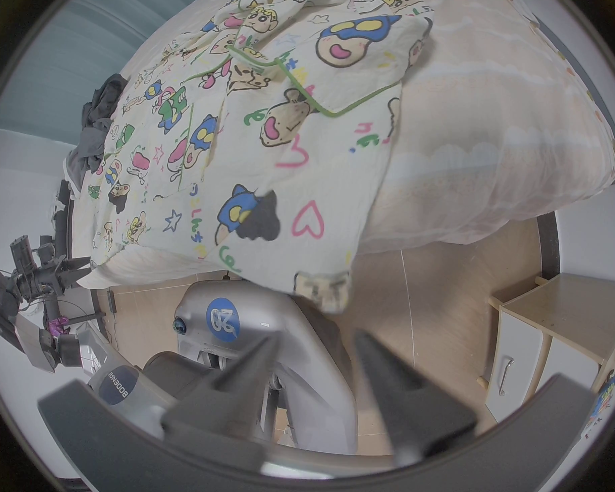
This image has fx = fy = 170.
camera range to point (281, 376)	312 millimeters
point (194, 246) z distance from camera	131 millimeters
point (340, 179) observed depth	90 millimeters
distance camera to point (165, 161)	136 millimeters
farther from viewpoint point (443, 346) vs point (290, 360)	point (443, 346)
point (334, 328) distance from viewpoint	464 millimeters
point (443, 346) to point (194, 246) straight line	697 millimeters
